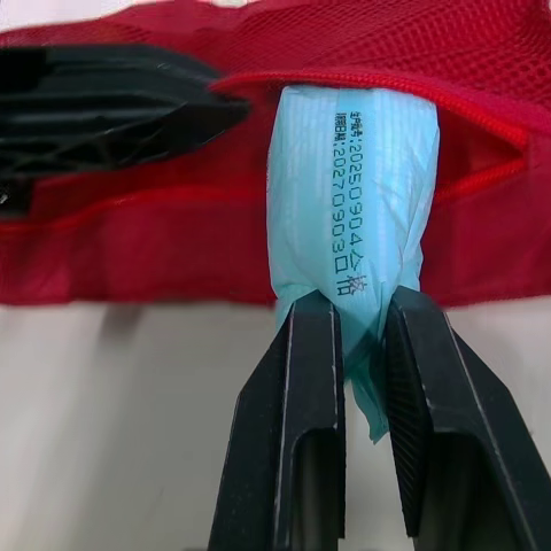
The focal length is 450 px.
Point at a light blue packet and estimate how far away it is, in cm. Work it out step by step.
Location: (354, 184)
Opposite edges: (268, 249), (420, 272)
Apparent size = sqrt((420 - 268)^2 + (272 - 249)^2) = 154 px
Real size ≈ 3.3 cm
Depth = focal length * real size / apparent size = 450 * 3.3 / 154 = 9.6 cm
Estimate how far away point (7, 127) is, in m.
0.121
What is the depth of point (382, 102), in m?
0.100
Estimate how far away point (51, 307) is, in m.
0.168
